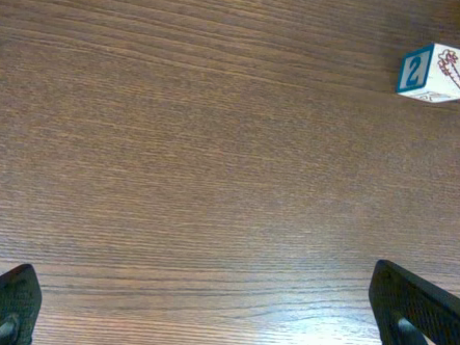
Report the blue-and-white cube located at (x=436, y=68)'s offset above or below the gripper's aim line in the end effector's frame. (in inches) Up 1.2 in
Left or right: which way must the jaws travel to line up with the blue-and-white cube located at (x=436, y=68)? Right
Compute the depth of the blue-and-white cube located at (x=436, y=68) in camera coordinates. (in inches) 8.6 in
